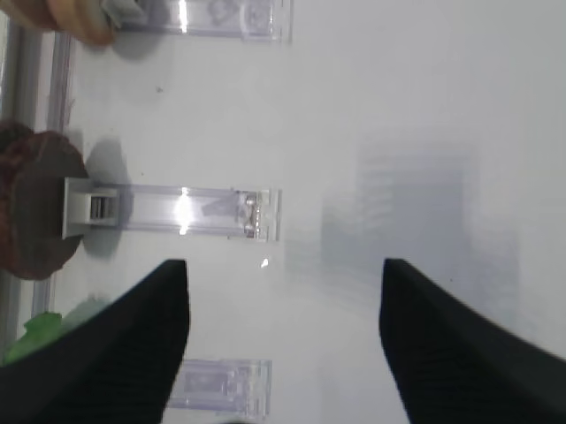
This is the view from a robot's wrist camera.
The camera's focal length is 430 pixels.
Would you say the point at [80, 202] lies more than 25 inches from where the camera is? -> no
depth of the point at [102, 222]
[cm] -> 30 centimeters
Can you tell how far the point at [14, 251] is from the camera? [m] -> 0.24 meters
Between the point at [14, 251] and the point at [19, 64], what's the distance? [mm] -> 165 millimeters
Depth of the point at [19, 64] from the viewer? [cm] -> 33 centimeters
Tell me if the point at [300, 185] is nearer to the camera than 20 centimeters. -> no
